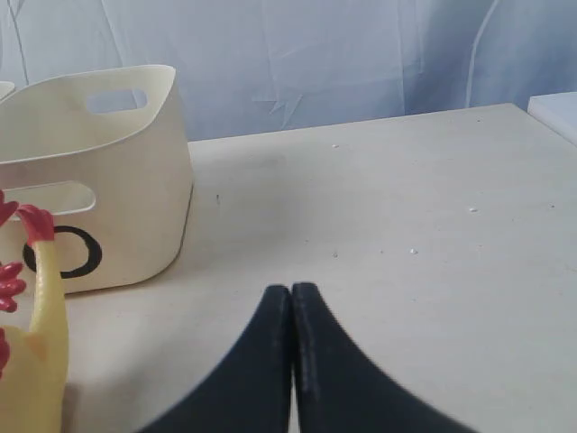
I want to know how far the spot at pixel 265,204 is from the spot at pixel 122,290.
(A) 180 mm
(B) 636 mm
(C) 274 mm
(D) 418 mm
A
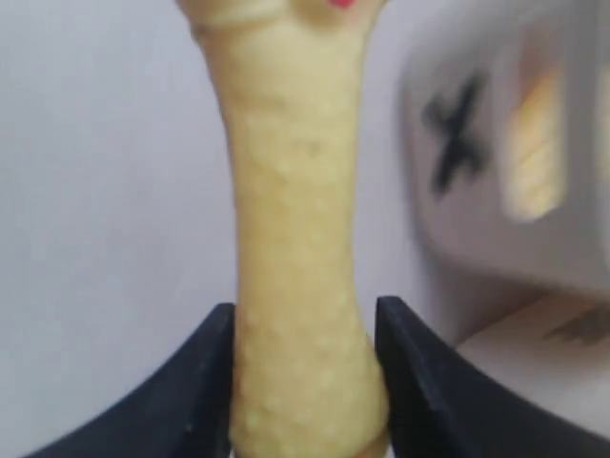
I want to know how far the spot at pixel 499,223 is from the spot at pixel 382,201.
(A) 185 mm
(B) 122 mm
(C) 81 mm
C
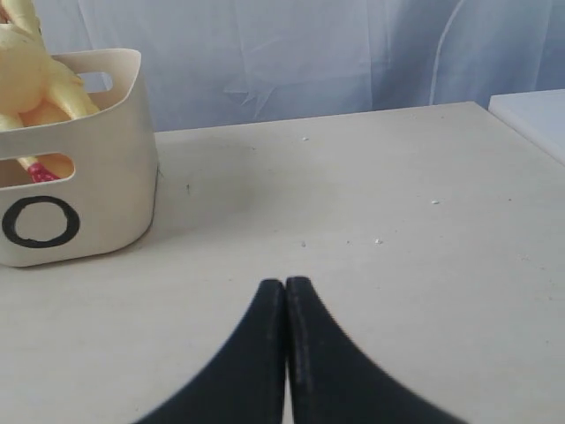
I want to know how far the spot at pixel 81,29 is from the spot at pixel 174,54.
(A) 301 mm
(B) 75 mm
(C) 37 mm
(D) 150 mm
D
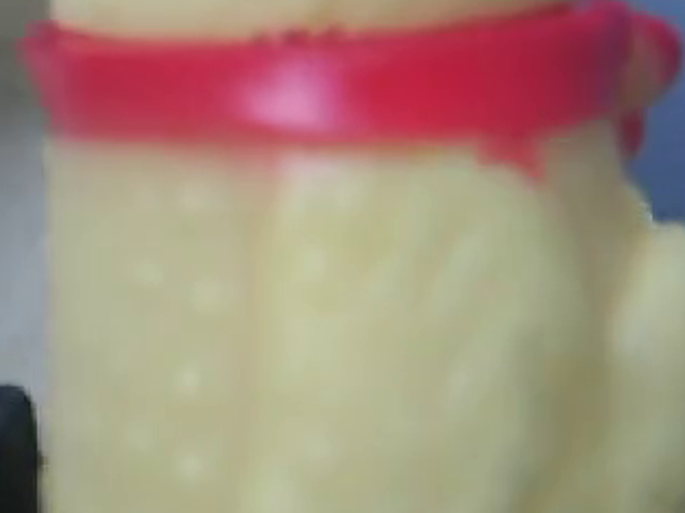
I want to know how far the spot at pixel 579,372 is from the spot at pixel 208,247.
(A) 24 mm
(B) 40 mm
A
